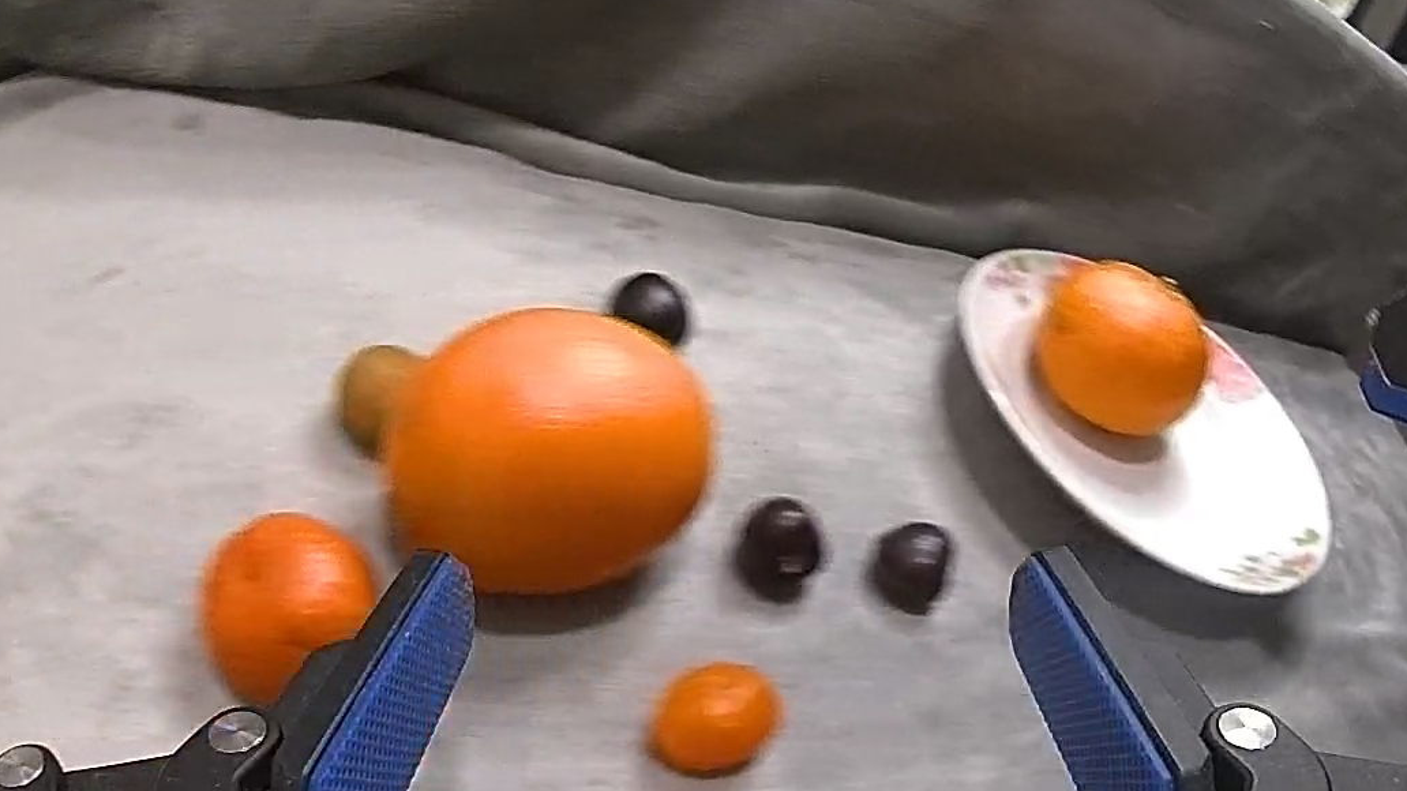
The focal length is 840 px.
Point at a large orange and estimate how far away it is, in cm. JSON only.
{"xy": [550, 448], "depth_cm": 16.2}
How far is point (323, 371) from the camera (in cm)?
21.4
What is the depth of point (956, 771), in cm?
18.4
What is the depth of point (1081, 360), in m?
0.290
